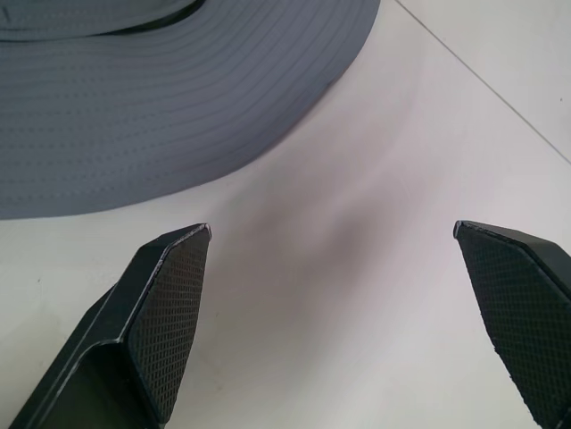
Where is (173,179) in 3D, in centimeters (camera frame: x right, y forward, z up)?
(-4.4, 14.6, 1.4)

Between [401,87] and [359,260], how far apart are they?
0.111m

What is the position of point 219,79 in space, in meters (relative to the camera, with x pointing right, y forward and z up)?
(-0.028, 0.158, 0.061)

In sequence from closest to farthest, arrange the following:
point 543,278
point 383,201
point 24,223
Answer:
1. point 543,278
2. point 24,223
3. point 383,201

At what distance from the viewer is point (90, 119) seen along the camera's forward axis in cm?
13.6

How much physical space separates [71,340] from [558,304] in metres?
0.085

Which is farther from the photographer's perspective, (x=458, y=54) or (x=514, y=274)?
(x=458, y=54)

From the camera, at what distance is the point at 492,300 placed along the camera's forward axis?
0.081 meters

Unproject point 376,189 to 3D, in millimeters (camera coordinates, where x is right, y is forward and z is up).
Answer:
(51, 186, 13)

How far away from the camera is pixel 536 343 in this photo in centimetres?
6.8

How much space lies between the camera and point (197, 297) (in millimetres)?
89

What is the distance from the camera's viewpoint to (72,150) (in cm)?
13.2

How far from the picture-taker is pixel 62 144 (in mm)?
132

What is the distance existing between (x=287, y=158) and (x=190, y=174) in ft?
0.156

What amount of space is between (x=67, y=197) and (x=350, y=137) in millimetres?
133

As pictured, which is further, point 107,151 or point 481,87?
point 481,87

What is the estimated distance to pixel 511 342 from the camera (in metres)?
0.075

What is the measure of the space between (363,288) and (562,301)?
0.350 ft

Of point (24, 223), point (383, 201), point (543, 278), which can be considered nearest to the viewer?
point (543, 278)

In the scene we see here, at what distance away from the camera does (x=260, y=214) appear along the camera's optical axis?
6.36 inches

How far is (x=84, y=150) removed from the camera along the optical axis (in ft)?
0.436

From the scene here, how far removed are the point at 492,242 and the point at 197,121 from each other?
0.393ft

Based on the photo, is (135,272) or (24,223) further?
(24,223)
